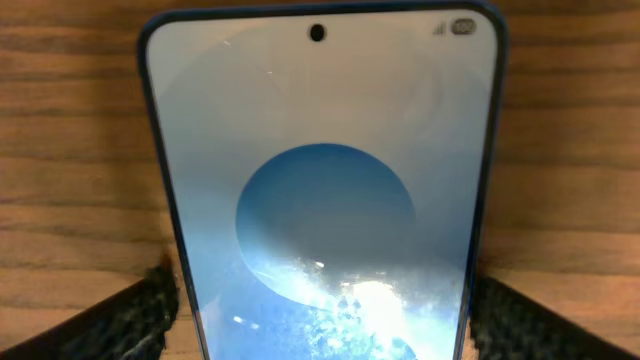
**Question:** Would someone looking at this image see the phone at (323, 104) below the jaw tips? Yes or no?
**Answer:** No

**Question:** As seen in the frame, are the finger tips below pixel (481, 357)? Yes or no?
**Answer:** No

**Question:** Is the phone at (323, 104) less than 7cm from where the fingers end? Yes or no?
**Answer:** Yes

